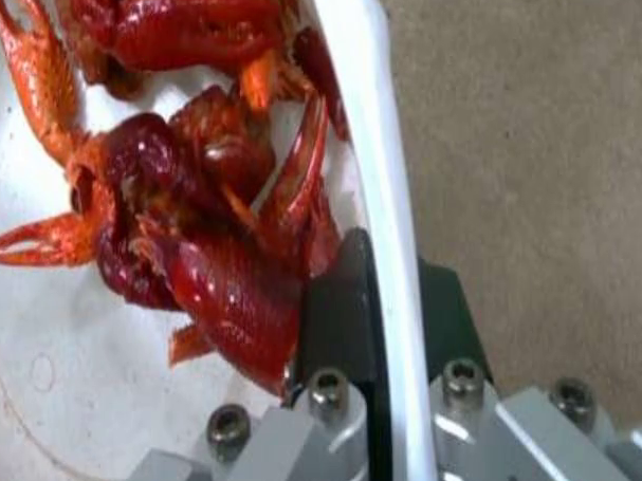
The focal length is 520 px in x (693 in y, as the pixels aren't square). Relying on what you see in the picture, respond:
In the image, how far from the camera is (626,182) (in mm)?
610

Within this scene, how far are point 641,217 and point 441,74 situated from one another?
0.29 m

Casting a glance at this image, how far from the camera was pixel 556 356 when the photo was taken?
675mm

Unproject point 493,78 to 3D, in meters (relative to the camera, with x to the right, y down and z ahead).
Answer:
(0.234, -0.165, 0.687)

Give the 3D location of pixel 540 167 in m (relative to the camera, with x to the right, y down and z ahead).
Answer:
(0.287, -0.071, 0.662)

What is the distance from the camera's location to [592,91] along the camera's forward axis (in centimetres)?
62.0

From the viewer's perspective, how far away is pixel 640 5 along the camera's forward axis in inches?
23.04

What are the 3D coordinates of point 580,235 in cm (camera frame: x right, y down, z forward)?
(32.9, -0.5, 64.4)

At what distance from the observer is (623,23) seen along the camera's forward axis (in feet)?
1.96

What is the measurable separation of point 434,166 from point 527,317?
8.03 inches

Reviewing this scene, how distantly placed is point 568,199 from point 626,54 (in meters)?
0.14

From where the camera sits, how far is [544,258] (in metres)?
0.67

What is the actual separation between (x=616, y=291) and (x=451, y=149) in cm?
25.3

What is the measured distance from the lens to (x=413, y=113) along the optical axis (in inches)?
30.29

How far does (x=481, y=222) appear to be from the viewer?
0.72 metres

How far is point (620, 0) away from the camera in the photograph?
1.954 ft
